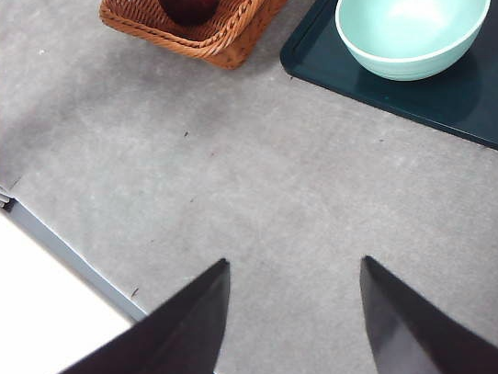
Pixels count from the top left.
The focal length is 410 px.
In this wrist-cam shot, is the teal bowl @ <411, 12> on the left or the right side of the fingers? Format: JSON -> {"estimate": "right"}
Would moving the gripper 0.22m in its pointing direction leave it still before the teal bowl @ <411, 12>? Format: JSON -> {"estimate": true}
